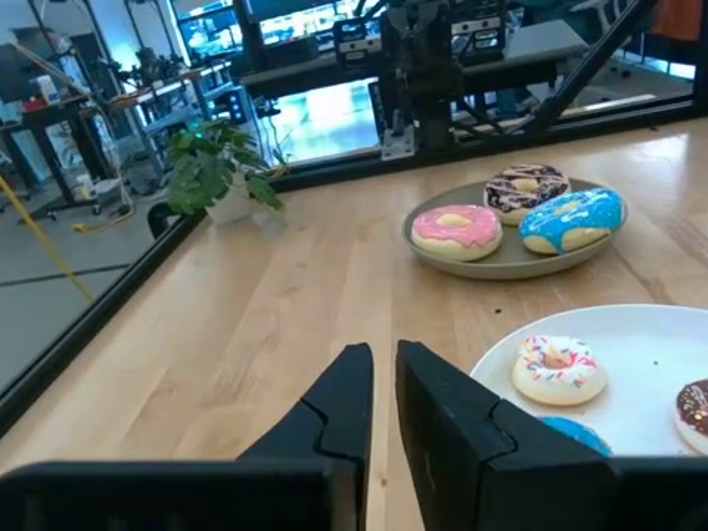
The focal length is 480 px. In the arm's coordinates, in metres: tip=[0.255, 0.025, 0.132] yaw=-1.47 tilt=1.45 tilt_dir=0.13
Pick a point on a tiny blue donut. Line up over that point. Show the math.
Tiny blue donut: pixel (577, 219)
Where the gripper would land: below the picture
Offset right in the picture ≈ 0.170 m
Offset up in the picture ≈ 0.284 m
Picture right, in the arm's axes = (cos(yaw), sin(yaw)) = (cos(-1.47), sin(-1.47)) = (0.101, -0.995)
Picture up, in the arm's axes = (-sin(yaw), cos(yaw)) = (0.995, 0.101)
Move = offset right × picture right + offset up × picture up = 0.170 × (0.101, -0.995) + 0.284 × (0.995, 0.101) = (0.300, -0.140) m
Goal = tip + move = (0.255, 0.025) + (0.300, -0.140) = (0.555, -0.115) m
Length of the move = √(0.300² + (-0.140)²) = 0.331 m
Lined up before moving (within 0.02 m)? 0.331 ≥ 0.02, so no
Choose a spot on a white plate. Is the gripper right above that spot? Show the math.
White plate: pixel (663, 347)
Where the gripper would land: below the picture
Offset right in the picture ≈ 0.168 m
Offset up in the picture ≈ 0.155 m
Picture right, in the arm's axes = (cos(yaw), sin(yaw)) = (cos(-1.47), sin(-1.47)) = (0.101, -0.995)
Picture up, in the arm's axes = (-sin(yaw), cos(yaw)) = (0.995, 0.101)
Move = offset right × picture right + offset up × picture up = 0.168 × (0.101, -0.995) + 0.155 × (0.995, 0.101) = (0.171, -0.152) m
Goal = tip + move = (0.255, 0.025) + (0.171, -0.152) = (0.426, -0.127) m
Length of the move = √(0.171² + (-0.152)²) = 0.229 m
Lined up (within 0.02 m)? 0.229 ≥ 0.02, so no
